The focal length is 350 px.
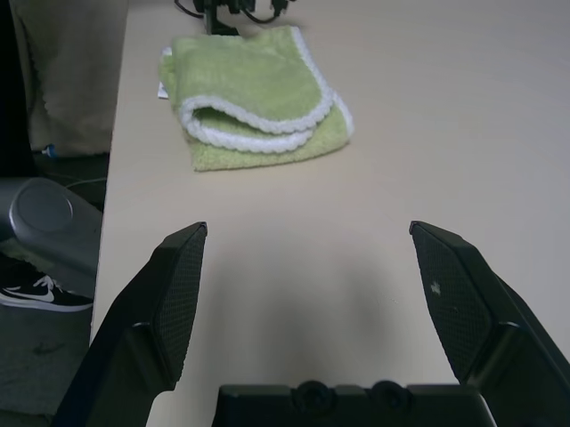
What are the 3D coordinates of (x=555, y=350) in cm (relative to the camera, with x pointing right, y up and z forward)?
(5.6, -2.8, 7.0)

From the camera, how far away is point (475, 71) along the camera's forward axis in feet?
1.258

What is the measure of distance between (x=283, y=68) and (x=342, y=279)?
0.585ft

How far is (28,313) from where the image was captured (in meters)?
0.861

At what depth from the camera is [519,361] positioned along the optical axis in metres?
0.074

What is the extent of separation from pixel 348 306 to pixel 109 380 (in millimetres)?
156

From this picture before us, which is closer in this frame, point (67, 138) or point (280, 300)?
point (280, 300)

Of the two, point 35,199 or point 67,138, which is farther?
point 67,138

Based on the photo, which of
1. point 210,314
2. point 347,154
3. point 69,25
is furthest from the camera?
point 69,25

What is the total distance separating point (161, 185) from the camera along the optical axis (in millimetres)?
239

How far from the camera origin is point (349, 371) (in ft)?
0.590

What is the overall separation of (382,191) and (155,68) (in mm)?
239

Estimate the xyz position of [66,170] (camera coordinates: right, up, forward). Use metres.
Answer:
(-0.696, 0.141, 1.137)

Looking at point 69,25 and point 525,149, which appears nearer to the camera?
point 525,149

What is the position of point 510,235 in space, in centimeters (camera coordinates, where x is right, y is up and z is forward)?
(16.4, -1.5, 24.5)

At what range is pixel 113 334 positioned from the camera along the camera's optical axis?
74 millimetres

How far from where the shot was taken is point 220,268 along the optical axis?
8.11 inches

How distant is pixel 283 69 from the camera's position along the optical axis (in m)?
0.283

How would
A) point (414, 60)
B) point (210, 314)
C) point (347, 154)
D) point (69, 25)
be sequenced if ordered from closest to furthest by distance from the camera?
1. point (210, 314)
2. point (347, 154)
3. point (414, 60)
4. point (69, 25)

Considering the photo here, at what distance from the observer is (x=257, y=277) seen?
8.14 inches

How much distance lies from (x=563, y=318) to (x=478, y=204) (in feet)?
0.299

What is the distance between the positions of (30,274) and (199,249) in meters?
0.949

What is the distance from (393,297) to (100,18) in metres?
1.102
